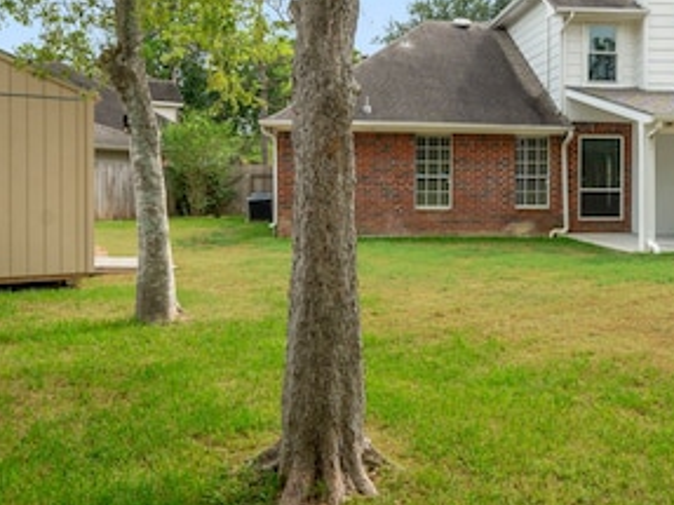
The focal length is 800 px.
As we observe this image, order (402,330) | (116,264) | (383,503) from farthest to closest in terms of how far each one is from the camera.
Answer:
(116,264)
(402,330)
(383,503)

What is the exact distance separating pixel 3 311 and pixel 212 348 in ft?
10.2

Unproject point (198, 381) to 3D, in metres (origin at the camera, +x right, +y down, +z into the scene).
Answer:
(-0.90, 0.85, 5.56)

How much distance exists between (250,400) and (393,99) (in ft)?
40.6

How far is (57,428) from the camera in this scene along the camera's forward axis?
4731 millimetres

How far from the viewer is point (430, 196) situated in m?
16.6

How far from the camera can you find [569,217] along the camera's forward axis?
16.6m

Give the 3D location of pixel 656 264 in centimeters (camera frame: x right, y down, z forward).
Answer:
(472, 18, 1137)

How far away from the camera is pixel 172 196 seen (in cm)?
2639

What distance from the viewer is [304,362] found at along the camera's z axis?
141 inches

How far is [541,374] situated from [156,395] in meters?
2.52

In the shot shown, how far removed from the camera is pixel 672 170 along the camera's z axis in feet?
54.2

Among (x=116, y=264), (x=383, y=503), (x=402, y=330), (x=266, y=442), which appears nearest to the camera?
(x=383, y=503)

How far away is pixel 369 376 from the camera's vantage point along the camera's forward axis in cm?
547

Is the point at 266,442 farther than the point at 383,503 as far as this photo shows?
Yes

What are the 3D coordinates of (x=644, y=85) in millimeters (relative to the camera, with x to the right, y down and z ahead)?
(6453, -3502, 16050)

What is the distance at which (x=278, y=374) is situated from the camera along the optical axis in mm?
5638

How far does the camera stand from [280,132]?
659 inches

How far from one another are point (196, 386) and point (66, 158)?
17.8 feet

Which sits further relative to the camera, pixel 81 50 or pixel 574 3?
pixel 574 3

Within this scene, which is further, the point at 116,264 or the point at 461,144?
the point at 461,144

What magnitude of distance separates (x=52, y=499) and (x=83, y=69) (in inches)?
201

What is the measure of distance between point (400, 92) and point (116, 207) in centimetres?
1157
